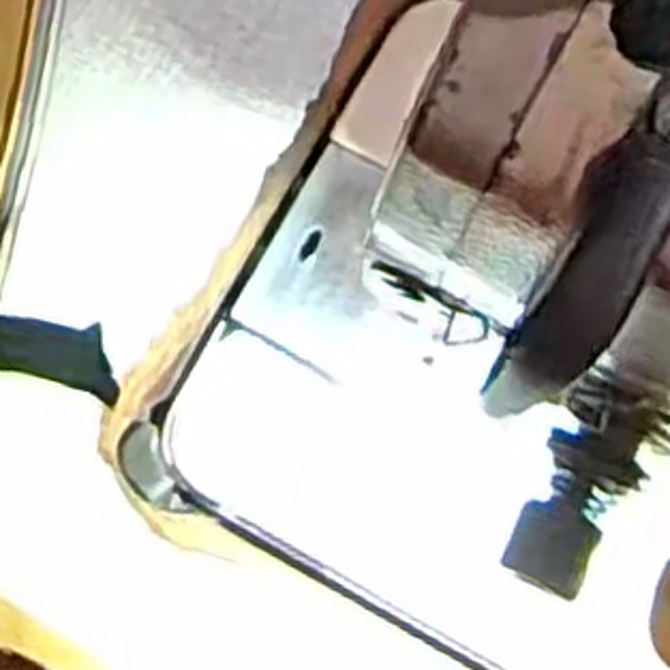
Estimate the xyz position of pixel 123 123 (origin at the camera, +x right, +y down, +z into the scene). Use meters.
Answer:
(-0.066, -0.066, 0.407)

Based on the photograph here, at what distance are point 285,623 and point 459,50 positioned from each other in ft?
0.777

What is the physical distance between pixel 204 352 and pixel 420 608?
0.099m

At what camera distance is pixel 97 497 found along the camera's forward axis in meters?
0.387

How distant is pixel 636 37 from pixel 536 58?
1.4 cm

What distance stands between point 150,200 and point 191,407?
6.6 centimetres

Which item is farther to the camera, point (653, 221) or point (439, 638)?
point (439, 638)

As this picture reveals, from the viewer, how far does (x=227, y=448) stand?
39.4cm

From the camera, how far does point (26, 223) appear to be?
0.394 m

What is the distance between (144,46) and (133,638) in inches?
7.16

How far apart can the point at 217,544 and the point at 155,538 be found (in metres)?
0.018

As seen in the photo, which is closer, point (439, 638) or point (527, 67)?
point (527, 67)

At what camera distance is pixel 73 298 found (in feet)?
1.287

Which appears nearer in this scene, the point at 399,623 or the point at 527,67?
the point at 527,67

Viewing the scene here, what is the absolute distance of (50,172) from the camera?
0.400m

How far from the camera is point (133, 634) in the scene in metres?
0.381

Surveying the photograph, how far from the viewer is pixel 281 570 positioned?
1.278 ft

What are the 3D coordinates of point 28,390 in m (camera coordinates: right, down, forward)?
(-0.092, 0.017, 0.389)

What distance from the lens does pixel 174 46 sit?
16.23 inches

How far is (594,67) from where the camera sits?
18.4 cm

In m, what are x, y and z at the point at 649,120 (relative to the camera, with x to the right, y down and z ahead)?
(0.043, -0.029, 0.182)
